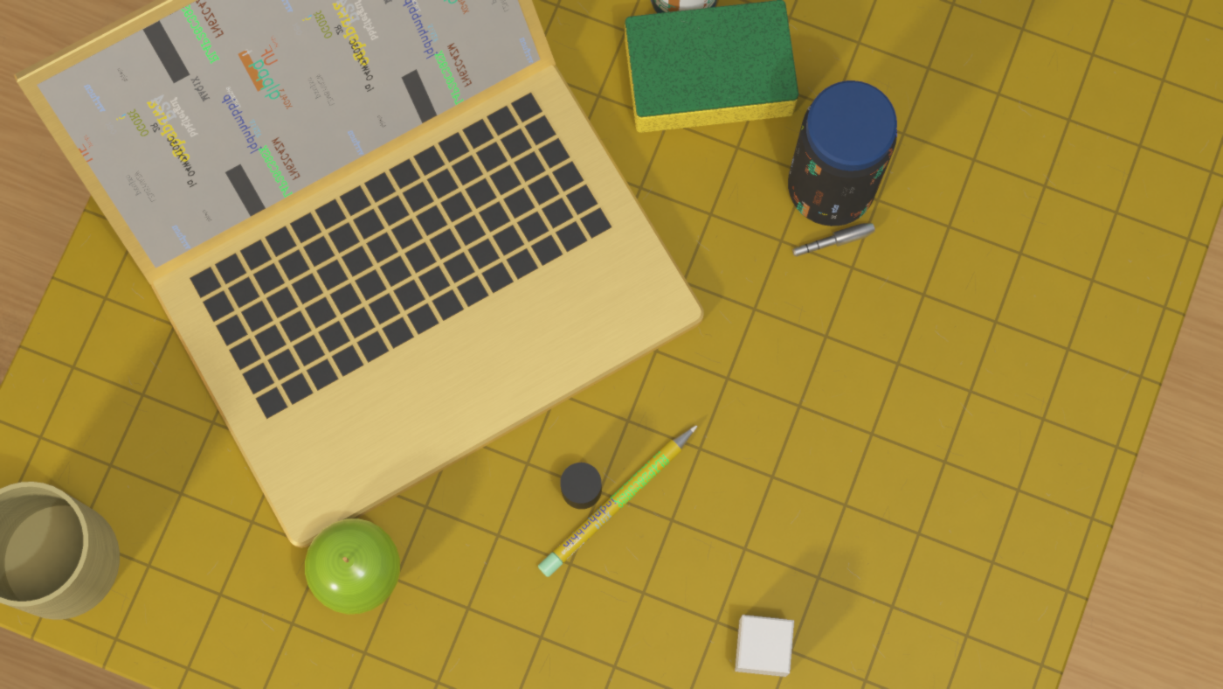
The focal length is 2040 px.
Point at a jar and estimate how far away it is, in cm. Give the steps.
Location: (842, 153)
Edge pixels: (797, 138), (886, 168)
Apparent size = √((886 - 797)² + (168 - 138)²) = 94 px
Physical size ≈ 5.8 cm
Depth = focal length × physical size / apparent size = 2040 × 5.8 / 94 = 125.9 cm
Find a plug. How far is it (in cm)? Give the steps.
Location: (837, 239)
Edge pixels: (794, 252), (873, 227)
Apparent size = √((873 - 794)² + (252 - 227)²) = 83 px
Physical size ≈ 5.7 cm
Depth = focal length × physical size / apparent size = 2040 × 5.7 / 83 = 140.1 cm
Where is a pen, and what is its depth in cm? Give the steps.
Location: (614, 504)
Edge pixels: (542, 572), (696, 425)
Apparent size = √((696 - 542)² + (572 - 425)²) = 213 px
Physical size ≈ 14.0 cm
Depth = focal length × physical size / apparent size = 2040 × 14.0 / 213 = 134.1 cm
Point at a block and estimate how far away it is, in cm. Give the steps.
Location: (764, 645)
Edge pixels: (761, 673), (767, 617)
Apparent size = √((767 - 761)² + (673 - 617)²) = 56 px
Physical size ≈ 3.5 cm
Depth = focal length × physical size / apparent size = 2040 × 3.5 / 56 = 127.5 cm
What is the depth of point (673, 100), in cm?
136.7
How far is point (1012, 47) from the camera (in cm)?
141.4
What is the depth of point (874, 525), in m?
1.338
